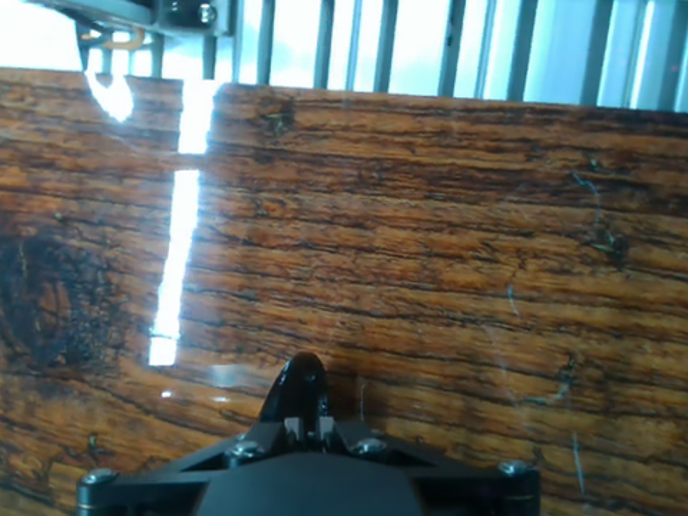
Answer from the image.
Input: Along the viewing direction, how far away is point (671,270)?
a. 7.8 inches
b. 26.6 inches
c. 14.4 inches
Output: c.
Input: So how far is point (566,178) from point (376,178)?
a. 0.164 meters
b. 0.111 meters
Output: b.
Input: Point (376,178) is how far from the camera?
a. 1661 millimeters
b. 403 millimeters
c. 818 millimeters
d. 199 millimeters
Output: b.
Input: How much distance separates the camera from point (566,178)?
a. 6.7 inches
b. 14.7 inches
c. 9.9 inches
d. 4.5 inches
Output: b.
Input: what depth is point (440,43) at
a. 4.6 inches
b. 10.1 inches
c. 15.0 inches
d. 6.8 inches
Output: c.
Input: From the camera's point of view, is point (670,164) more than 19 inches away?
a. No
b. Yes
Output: a.
